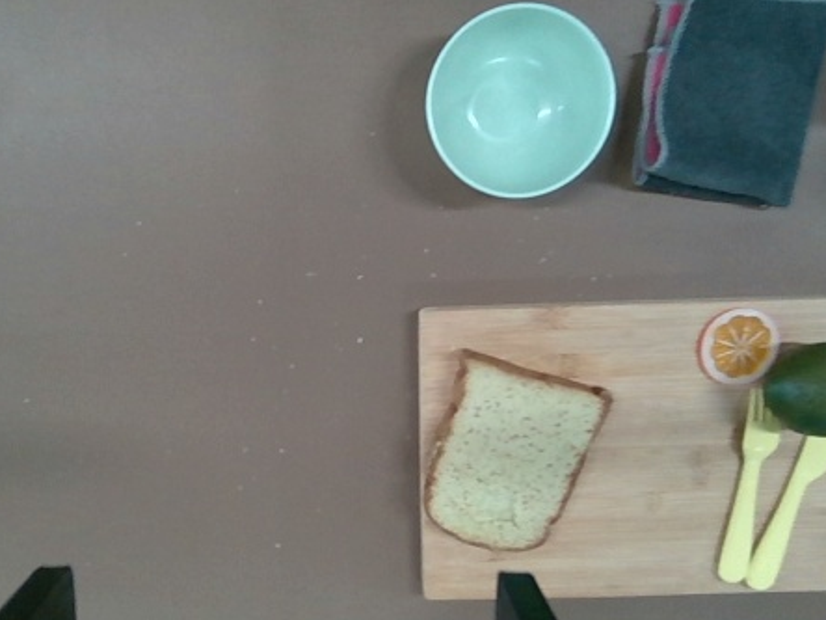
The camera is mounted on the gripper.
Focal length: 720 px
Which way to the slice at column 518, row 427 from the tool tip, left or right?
right
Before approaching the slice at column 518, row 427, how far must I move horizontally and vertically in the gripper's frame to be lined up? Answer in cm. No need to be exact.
right 15, down 6
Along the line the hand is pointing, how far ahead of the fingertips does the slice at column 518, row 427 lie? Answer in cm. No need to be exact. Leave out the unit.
36
